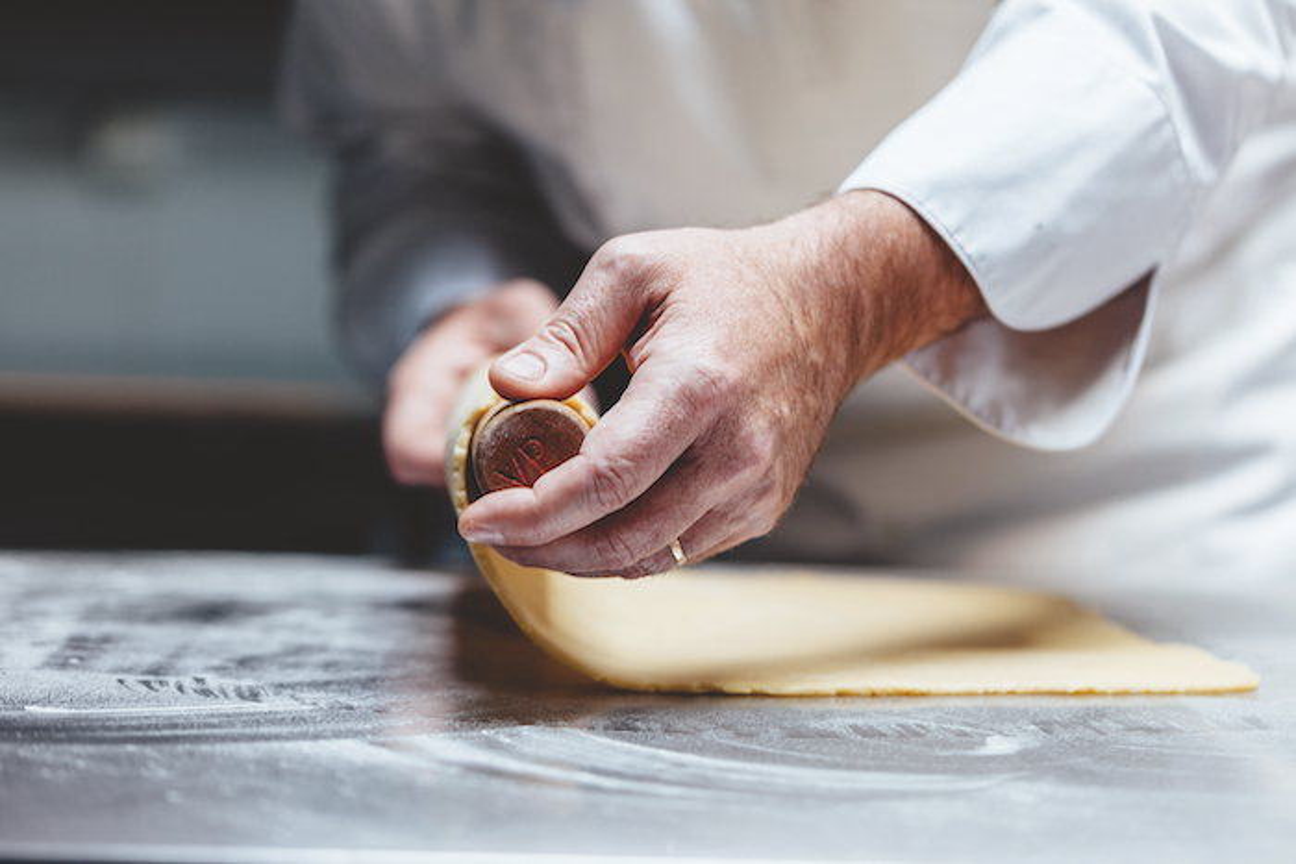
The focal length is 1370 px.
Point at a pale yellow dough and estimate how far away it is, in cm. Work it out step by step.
Position in the image: (824, 628)
Endpoints: (486, 578), (1258, 683)
Size in pixels = sqrt((1258 - 486)^2 + (683 - 578)^2) = 779 px
Actual size: about 27.5 cm
Depth = focal length * actual size / size in pixels = 1370 * 27.5 / 779 = 48.4 cm
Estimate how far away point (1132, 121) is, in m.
0.474
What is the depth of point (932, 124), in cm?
46.5
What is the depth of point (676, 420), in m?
0.370
